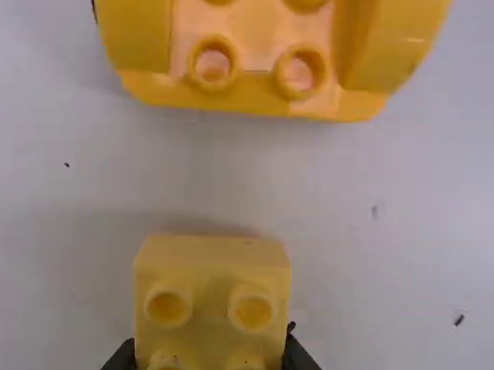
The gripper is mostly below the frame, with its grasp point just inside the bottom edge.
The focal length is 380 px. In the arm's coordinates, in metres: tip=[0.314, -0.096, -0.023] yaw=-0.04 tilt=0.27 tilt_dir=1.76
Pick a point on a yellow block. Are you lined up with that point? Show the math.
Yellow block: pixel (210, 323)
Spot straight below the gripper: (208, 356)
Error right in the picture ~ 0.001 m
Error up in the picture ~ 0.015 m
Picture right, in the arm's axes = (cos(yaw), sin(yaw)) = (cos(-0.04), sin(-0.04)) = (0.999, -0.040)
Picture up, in the arm's axes = (-sin(yaw), cos(yaw)) = (0.040, 0.999)
Move = error right * picture right + error up * picture up = 0.001 * (0.999, -0.040) + 0.015 * (0.040, 0.999) = (0.002, 0.015) m
Target = tip + move = (0.314, -0.096) + (0.002, 0.015) = (0.316, -0.081) m
Length of the move = sqrt(0.002**2 + 0.015**2) = 0.015 m
Lined up (within 0.02 m)? 0.015 < 0.02, so yes
